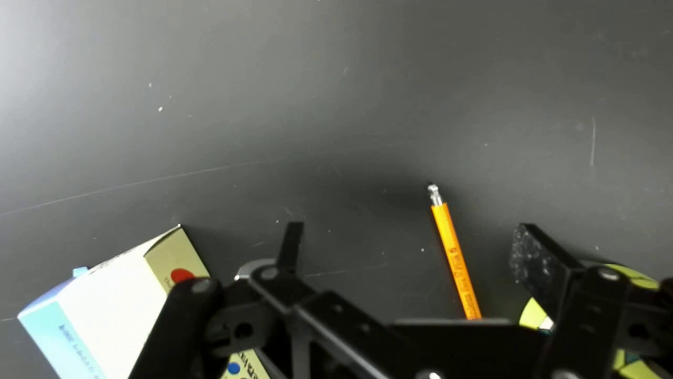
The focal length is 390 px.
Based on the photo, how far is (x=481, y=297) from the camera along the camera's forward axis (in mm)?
220

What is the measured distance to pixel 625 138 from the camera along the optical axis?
199 mm

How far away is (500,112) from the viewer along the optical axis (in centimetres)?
19.8

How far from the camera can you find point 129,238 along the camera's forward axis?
0.721 feet

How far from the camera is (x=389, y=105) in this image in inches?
7.83

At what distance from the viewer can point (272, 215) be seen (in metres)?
0.214

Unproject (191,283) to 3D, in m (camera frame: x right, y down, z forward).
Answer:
(-0.040, 0.025, 0.106)

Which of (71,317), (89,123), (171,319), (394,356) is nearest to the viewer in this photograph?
(394,356)

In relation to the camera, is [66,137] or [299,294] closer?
[299,294]

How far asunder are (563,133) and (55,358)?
0.904 feet

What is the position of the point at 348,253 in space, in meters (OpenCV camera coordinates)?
(0.006, 0.035, 0.217)

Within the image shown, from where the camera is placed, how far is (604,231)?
8.25 inches

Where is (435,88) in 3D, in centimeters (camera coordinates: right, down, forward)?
(4.9, -5.3, 19.6)

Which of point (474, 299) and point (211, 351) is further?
point (474, 299)

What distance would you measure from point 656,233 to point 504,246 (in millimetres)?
81

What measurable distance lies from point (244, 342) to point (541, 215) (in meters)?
0.170

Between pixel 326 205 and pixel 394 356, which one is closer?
pixel 394 356

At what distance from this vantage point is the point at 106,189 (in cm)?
21.4

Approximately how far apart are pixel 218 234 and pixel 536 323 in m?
0.179

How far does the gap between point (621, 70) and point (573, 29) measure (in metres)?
0.032

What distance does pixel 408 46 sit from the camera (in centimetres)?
19.3

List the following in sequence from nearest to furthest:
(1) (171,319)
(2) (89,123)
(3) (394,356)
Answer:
(3) (394,356), (1) (171,319), (2) (89,123)

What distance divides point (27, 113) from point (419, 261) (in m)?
0.227
